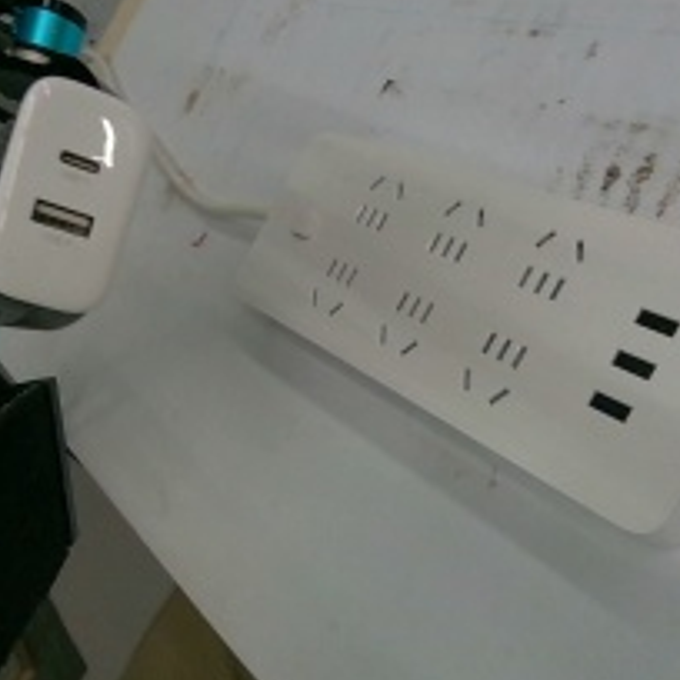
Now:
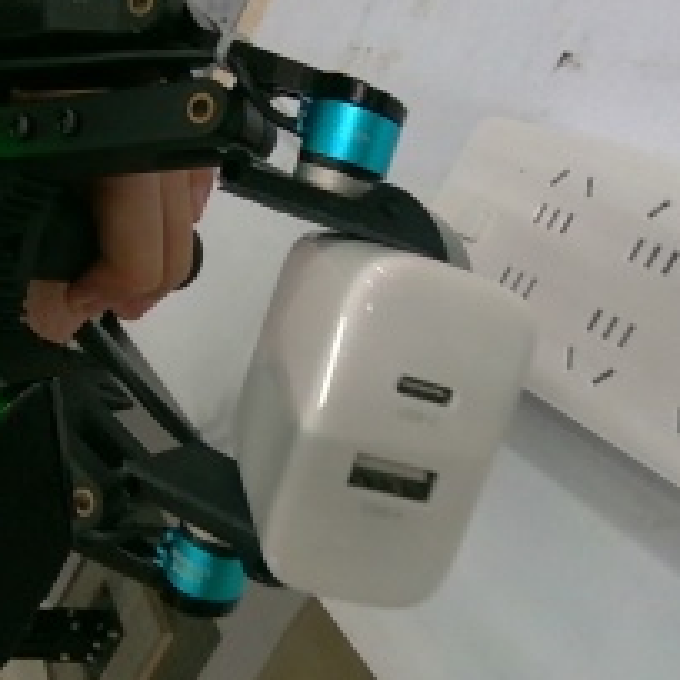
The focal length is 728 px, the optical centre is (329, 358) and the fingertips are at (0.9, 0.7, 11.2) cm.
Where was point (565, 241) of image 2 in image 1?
[380, 236]
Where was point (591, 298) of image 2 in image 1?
[401, 283]
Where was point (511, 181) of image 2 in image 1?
[339, 187]
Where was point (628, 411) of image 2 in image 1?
[428, 375]
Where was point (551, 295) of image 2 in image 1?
[369, 281]
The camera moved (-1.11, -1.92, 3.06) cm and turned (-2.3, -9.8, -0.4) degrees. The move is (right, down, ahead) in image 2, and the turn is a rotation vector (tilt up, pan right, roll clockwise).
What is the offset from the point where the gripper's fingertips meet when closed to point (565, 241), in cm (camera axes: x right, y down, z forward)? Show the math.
Same point in image 1: (380, 236)
Lens distortion: small
With the camera's turn undone = (380, 236) rotated by (2.3, 9.8, 0.4) degrees = (510, 203)
Disparity in x = 510 − 565 = -55 px
Pixels from centre = 510 − 329 = 181 px
Depth = (focal length × move right − pixels from centre × move ahead) / disparity = (728 × (-1.11) − 181 × 3.06) / (-55) = (-808.08 − 553.86) / (-55) = -1361.94 / (-55) = 24.8 cm
Right of the camera = (x − centre x) × depth / focal length = (565 − 329) × 24.8 / 728 = 8.0 cm
Down from the camera = (y − centre y) × depth / focal length = (241 − 358) × 24.8 / 728 = -4.0 cm
From the fingertips = (right, down, depth) − fingertips = (8.0, -4.0, 24.8) − (0.9, 0.7, 11.2) = (7.1, -4.7, 13.6) cm
Between the fingers? no
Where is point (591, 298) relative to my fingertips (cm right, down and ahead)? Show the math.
Same point in image 1: (401, 283)
Lens distortion: small
With the camera's turn undone = (401, 283) rotated by (2.3, 9.8, 0.4) degrees = (532, 251)
Disparity in x = 532 − 591 = -59 px
Pixels from centre = 532 − 329 = 203 px
Depth = (focal length × move right − pixels from centre × move ahead) / disparity = (728 × (-1.11) − 203 × 3.06) / (-59) = (-808.08 − 621.18) / (-59) = -1429.26 / (-59) = 24.2 cm
Right of the camera = (x − centre x) × depth / focal length = (591 − 329) × 24.2 / 728 = 8.7 cm
Down from the camera = (y − centre y) × depth / focal length = (298 − 358) × 24.2 / 728 = -2.0 cm
From the fingertips = (right, down, depth) − fingertips = (8.7, -2.0, 24.2) − (0.9, 0.7, 11.2) = (7.8, -2.7, 13.0) cm
Between the fingers? no
